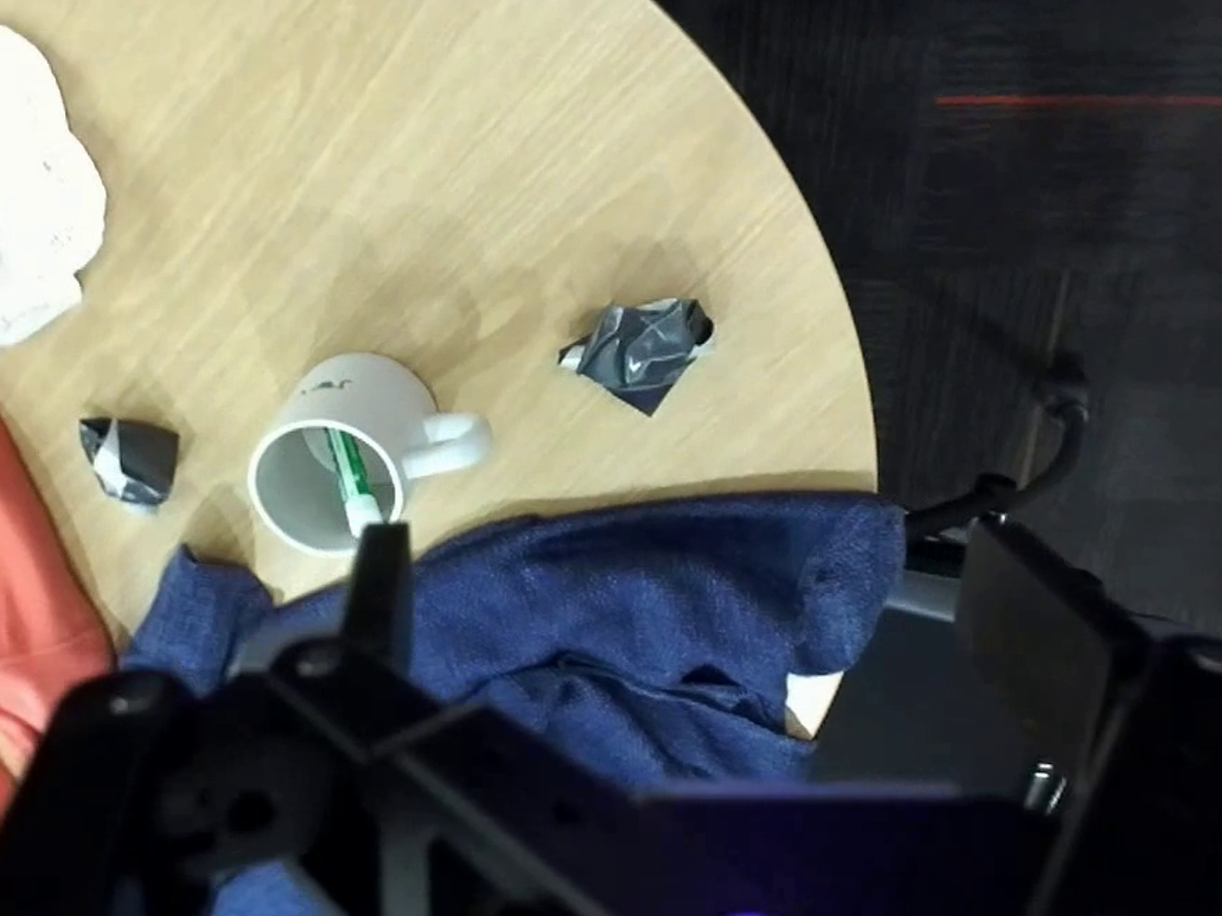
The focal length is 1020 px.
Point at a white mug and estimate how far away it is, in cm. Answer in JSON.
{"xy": [362, 398], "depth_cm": 59.1}
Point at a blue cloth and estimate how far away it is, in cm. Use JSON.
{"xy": [622, 621], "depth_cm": 67.8}
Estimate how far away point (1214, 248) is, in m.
1.337
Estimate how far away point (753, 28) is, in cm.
129.0
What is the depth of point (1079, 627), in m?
0.128
